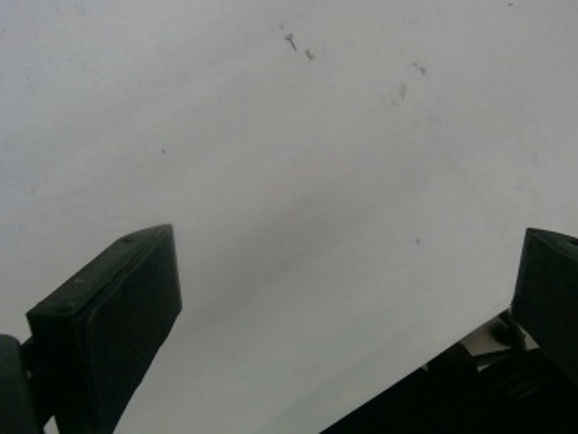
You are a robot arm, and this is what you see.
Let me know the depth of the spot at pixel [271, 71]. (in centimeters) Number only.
17.7
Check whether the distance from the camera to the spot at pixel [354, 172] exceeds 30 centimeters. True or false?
false
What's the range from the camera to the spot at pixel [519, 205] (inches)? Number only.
7.4
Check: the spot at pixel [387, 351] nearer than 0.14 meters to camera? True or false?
false
